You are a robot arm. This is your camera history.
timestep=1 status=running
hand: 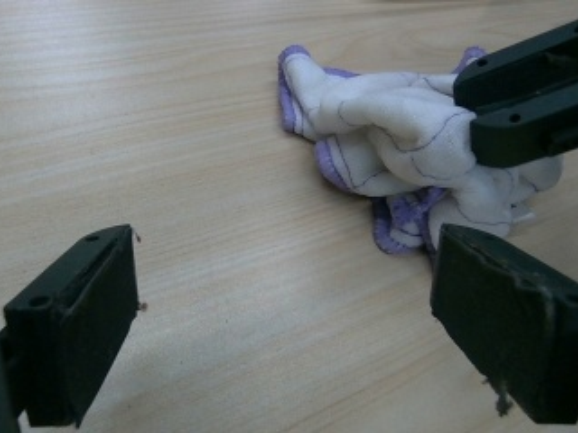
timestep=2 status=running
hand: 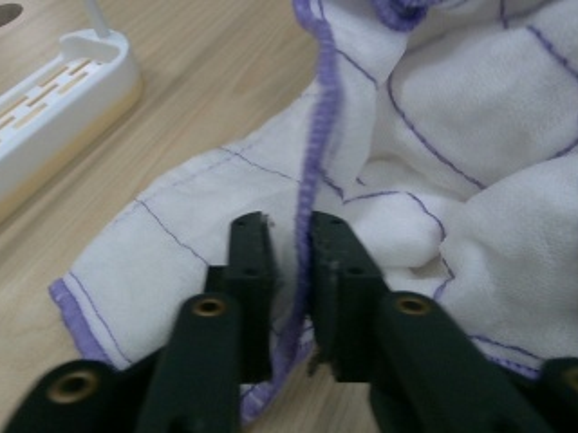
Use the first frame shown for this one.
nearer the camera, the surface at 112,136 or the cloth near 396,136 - The cloth near 396,136.
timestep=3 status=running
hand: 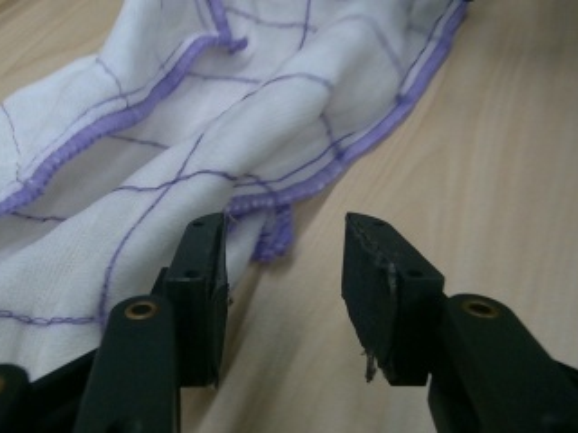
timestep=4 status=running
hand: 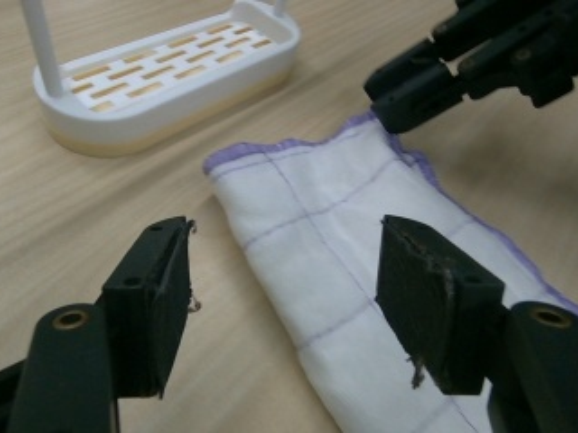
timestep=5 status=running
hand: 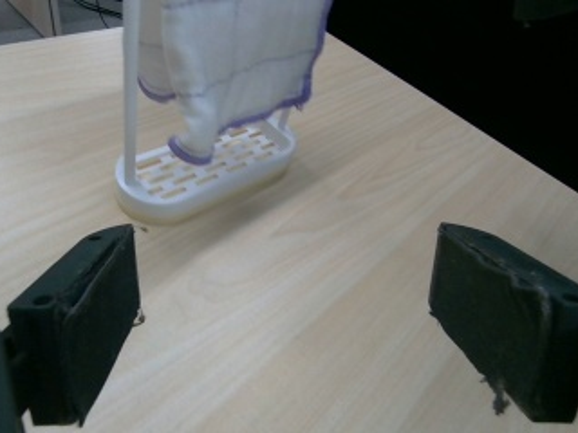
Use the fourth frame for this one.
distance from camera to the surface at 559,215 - 245 mm.
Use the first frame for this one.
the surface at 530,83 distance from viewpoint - 147 mm.
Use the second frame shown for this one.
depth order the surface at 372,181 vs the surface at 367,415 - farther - The surface at 372,181.
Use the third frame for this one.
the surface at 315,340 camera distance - 125 mm.
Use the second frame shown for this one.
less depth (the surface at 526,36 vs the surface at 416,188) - The surface at 526,36.
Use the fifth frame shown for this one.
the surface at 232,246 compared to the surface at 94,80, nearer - The surface at 232,246.
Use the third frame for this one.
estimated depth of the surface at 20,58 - 183 mm.
